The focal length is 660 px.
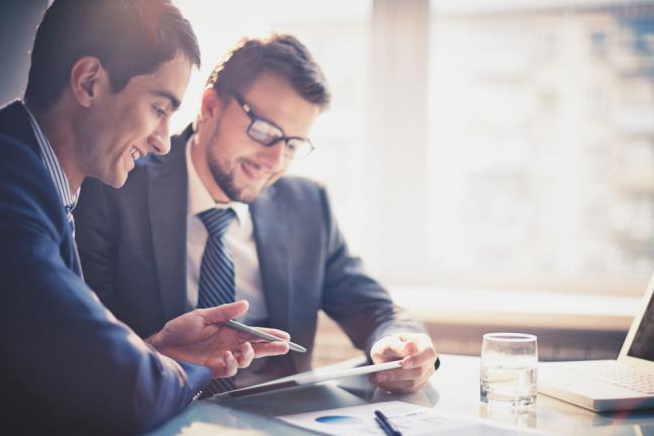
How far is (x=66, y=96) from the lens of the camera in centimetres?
113

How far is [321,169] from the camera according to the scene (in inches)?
104

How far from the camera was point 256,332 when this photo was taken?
110 cm

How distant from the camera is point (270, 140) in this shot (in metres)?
1.80

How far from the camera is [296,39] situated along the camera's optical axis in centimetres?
190

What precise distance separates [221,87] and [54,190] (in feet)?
3.23

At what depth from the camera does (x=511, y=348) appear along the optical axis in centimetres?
107

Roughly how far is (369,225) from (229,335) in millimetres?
1499

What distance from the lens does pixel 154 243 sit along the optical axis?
1.60 metres

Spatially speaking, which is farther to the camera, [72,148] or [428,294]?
[428,294]

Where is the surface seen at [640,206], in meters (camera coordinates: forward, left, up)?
(2.46, -1.17, 0.04)

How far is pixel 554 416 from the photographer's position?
1037mm

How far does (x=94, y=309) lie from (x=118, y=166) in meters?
0.48

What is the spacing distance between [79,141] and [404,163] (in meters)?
1.63

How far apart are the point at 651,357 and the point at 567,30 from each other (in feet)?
5.25

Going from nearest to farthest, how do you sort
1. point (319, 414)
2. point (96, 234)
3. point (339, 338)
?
point (319, 414) → point (96, 234) → point (339, 338)

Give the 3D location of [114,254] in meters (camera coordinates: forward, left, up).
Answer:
(1.62, 0.52, -0.09)

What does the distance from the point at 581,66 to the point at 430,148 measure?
2.11ft

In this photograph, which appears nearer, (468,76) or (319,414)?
(319,414)

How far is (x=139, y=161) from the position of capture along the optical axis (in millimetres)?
1686

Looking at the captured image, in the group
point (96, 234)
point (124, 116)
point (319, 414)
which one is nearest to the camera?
point (319, 414)

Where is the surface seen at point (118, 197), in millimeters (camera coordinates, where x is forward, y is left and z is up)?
(1633, 512, 50)

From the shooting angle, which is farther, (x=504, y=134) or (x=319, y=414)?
(x=504, y=134)
